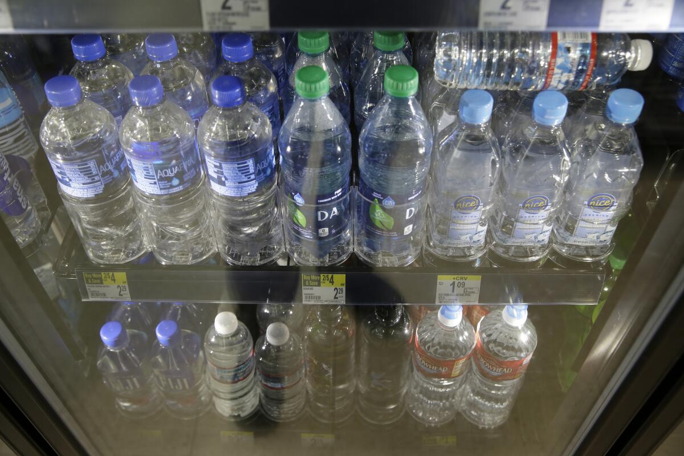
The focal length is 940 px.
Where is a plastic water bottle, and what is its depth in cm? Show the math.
Location: (537, 60)
Endpoints: (434, 62), (652, 56)
Size in pixels = sqrt((652 - 434)^2 + (62 - 56)^2) = 218 px
Physical size ≈ 26.0 cm
Depth = focal length * physical size / size in pixels = 940 * 26.0 / 218 = 112.1 cm
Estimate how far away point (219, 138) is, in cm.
114.0
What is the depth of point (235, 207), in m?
1.160
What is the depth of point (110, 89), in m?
1.203
